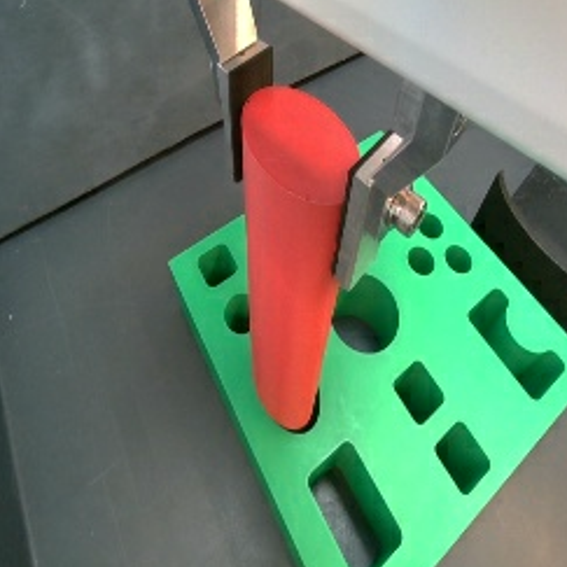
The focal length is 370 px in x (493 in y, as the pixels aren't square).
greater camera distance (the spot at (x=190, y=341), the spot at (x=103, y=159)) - the spot at (x=103, y=159)
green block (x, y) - (x=484, y=414)
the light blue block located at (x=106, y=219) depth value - no light blue block in this image
